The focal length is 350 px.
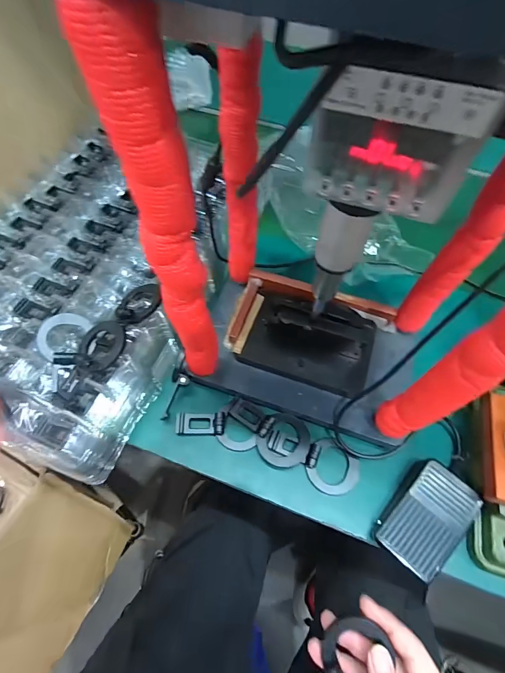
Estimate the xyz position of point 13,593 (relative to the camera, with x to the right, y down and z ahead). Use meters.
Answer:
(-0.321, 0.345, 0.468)

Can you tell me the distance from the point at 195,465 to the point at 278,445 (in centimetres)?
9.8

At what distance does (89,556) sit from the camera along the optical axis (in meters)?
0.54

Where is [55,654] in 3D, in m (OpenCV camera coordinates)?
(-0.279, 0.451, 0.495)

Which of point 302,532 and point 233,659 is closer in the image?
point 233,659

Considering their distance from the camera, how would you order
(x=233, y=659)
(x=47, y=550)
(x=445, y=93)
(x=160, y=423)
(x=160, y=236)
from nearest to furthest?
(x=445, y=93)
(x=160, y=236)
(x=160, y=423)
(x=233, y=659)
(x=47, y=550)

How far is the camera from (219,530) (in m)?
0.47

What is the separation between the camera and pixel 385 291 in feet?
1.56

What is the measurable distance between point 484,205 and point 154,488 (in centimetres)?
102.2

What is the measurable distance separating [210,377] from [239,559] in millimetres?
259

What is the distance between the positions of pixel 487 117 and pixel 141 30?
128 mm

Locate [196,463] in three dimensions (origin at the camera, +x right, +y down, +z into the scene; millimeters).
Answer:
(-64, 145, 397)

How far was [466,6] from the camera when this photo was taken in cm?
9.0

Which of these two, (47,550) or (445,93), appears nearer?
(445,93)

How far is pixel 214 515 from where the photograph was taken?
0.50 metres

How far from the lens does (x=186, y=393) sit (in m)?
0.41

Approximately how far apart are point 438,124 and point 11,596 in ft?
2.20

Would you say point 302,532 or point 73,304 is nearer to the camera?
point 73,304

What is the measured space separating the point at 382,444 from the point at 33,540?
1.634ft

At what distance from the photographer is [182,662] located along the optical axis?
405 mm

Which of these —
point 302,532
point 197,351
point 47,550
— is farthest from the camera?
point 302,532

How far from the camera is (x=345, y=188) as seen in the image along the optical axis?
17.0 cm

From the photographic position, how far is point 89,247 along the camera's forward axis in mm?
467
